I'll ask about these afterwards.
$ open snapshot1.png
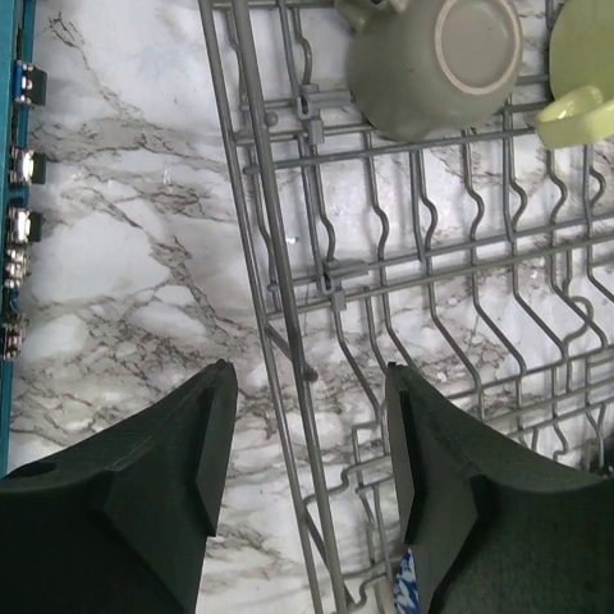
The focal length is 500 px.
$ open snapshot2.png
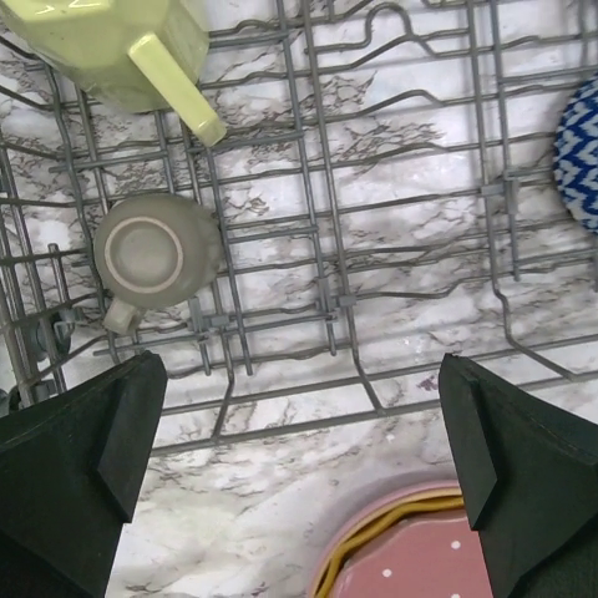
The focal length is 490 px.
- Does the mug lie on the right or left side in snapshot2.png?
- left
